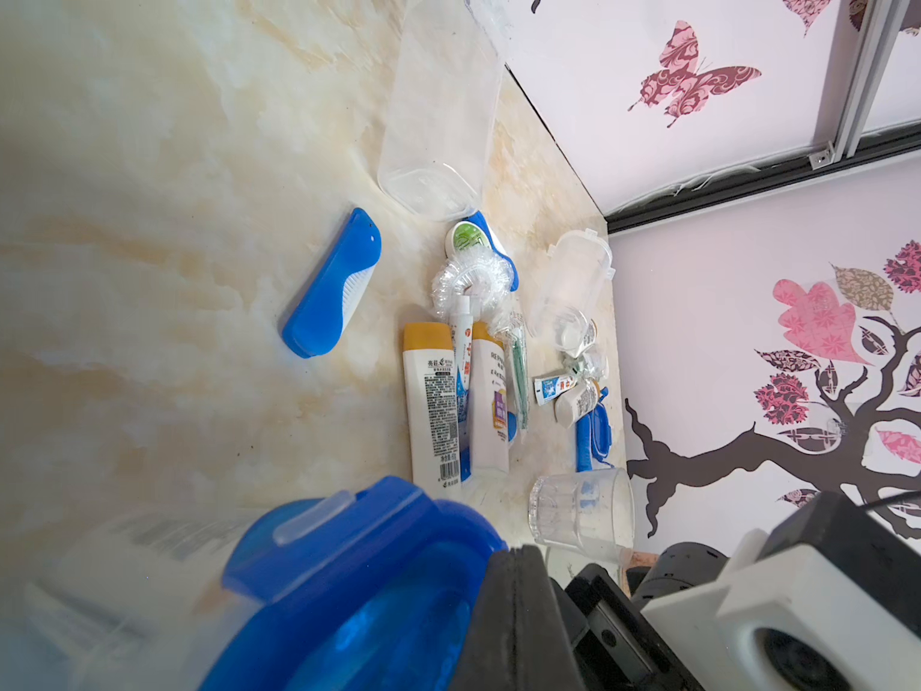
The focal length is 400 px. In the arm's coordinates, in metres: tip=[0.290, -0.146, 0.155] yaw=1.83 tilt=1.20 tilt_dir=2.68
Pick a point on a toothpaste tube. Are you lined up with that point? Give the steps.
Toothpaste tube: pixel (550, 386)
Where the gripper would land if lowered straight down: (202, 535)
Offset right in the picture ≈ 0.336 m
Offset up in the picture ≈ 0.121 m
Picture right, in the arm's axes = (cos(yaw), sin(yaw)) = (cos(1.83), sin(1.83)) = (-0.256, 0.967)
Picture up, in the arm's axes = (-sin(yaw), cos(yaw)) = (-0.967, -0.256)
Move = offset right · picture right + offset up · picture up = 0.336 · (-0.256, 0.967) + 0.121 · (-0.967, -0.256) = (-0.203, 0.294) m
Goal = tip + move = (0.290, -0.146) + (-0.203, 0.294) = (0.087, 0.148) m
Length of the move = √((-0.203)² + 0.294²) = 0.357 m
Lined up (within 0.02 m)? 0.357 ≥ 0.02, so no
